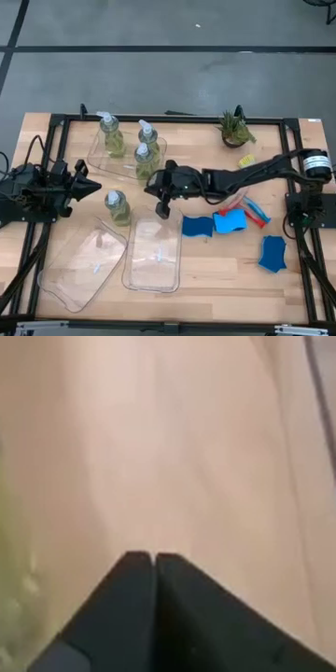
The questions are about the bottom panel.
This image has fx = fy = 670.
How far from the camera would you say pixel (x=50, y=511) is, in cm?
roughly 27.1 cm

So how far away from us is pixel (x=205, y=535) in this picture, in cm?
roughly 26.2 cm

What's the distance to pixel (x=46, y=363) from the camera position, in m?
roughly 0.330 m

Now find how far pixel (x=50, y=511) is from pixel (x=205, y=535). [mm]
roughly 64 mm

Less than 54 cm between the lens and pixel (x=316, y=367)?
yes

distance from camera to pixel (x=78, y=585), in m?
roughly 0.249 m

